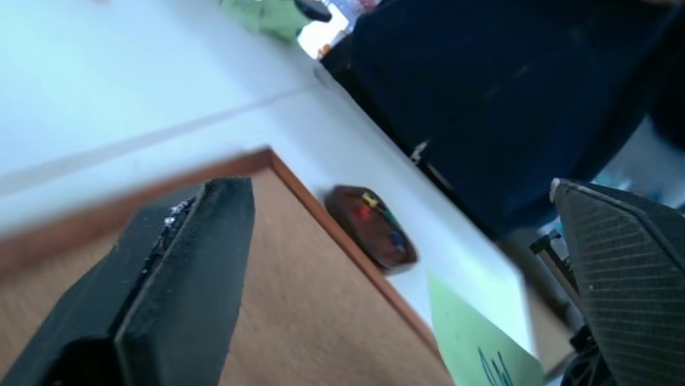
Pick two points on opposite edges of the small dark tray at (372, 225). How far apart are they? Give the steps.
True span ≈ 9.5 cm
Edge pixels: (336, 185), (407, 265)
Span in the image = sqrt((407 - 336)^2 + (265 - 185)^2) = 107 px
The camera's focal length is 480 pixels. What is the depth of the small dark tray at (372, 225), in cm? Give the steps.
Depth = focal length * true span / span in the image = 480 * 9.5 / 107 = 42.6 cm
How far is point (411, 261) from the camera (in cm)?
44.2
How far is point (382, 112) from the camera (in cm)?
76.5
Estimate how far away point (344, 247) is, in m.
0.369
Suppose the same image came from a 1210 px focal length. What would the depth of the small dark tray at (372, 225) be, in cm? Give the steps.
Depth = focal length * true span / span in the image = 1210 * 9.5 / 107 = 107.4 cm
